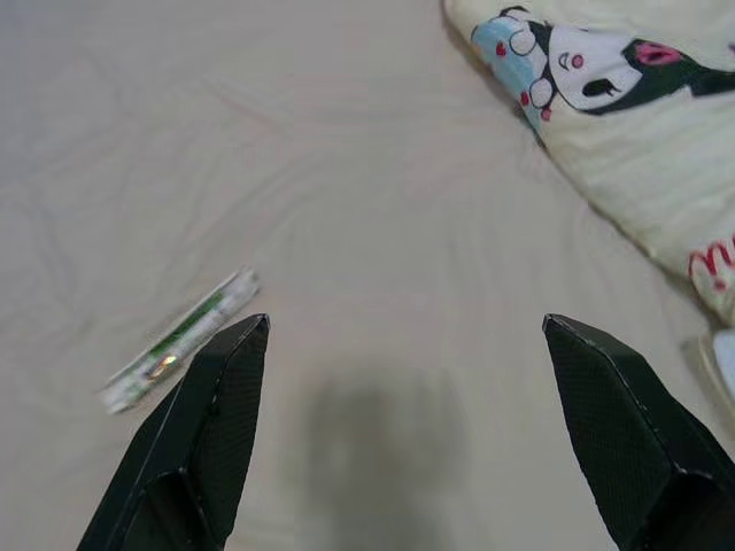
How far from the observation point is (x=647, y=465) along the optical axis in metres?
0.071

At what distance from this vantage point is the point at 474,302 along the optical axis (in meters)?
0.391

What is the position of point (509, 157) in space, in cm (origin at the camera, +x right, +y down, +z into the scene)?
(14.0, -11.0, 46.5)

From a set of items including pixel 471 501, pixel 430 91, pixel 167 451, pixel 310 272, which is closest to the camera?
pixel 167 451

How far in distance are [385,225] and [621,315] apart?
215mm

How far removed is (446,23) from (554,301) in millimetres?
374

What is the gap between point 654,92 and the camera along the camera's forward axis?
0.394 metres

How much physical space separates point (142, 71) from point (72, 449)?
1.394ft

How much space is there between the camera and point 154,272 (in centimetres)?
41.8

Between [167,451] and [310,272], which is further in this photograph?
[310,272]

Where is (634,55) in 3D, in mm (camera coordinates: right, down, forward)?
(230, -184, 402)

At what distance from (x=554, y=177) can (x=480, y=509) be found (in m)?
0.305

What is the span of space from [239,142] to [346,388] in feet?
0.936

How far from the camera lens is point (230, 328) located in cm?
10.3

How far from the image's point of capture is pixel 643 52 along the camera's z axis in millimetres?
401

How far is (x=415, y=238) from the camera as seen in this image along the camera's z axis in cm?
42.3

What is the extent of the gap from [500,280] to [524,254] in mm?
36

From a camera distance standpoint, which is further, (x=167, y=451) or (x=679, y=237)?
(x=679, y=237)

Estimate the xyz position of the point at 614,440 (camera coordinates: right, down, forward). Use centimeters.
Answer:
(4.3, 3.0, 8.1)

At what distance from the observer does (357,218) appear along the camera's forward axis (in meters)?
0.435

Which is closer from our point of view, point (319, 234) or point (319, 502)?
point (319, 502)

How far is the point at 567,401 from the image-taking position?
10.3 cm

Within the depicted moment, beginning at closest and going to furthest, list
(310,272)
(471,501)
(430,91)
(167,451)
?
(167,451)
(471,501)
(310,272)
(430,91)
